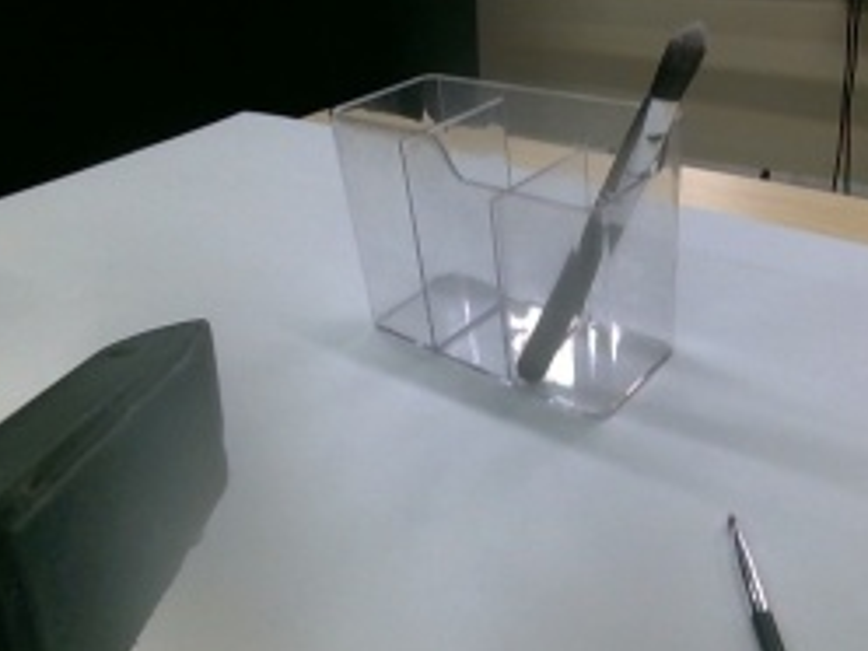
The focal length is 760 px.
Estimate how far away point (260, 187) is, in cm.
51.2
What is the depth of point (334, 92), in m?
1.512
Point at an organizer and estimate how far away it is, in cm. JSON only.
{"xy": [498, 225], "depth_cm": 26.3}
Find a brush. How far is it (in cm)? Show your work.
Pixel: (638, 155)
Edges: (533, 379), (702, 25)
Apparent span = √((702 − 533)² + (379 − 25)²) = 392 px
True span ≈ 13.7 cm
Distance from the camera = focal length × true span / apparent span = 760 × 13.7 / 392 = 26.6 cm
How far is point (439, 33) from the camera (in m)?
1.420
